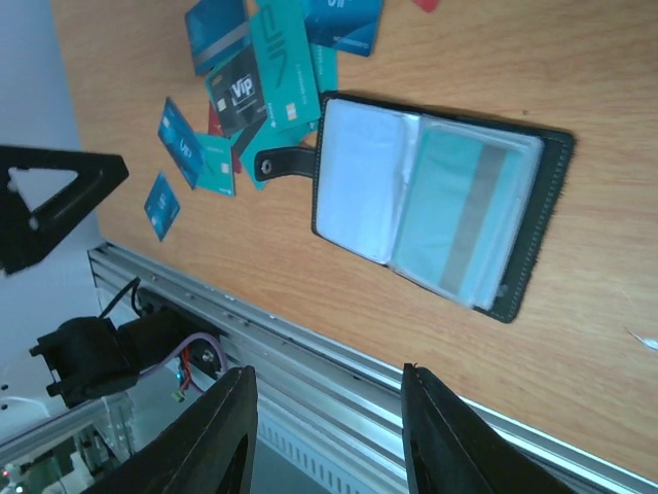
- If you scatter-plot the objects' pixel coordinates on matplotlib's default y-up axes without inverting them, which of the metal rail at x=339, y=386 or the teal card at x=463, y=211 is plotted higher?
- The metal rail
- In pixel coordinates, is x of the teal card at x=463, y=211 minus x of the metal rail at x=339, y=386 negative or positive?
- Positive
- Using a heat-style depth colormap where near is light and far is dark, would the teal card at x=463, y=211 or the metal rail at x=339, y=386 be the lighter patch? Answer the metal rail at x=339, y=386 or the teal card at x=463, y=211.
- The teal card
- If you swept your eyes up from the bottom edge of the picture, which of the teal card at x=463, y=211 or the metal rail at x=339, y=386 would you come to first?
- The metal rail
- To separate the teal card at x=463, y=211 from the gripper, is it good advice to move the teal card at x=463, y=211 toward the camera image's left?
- No
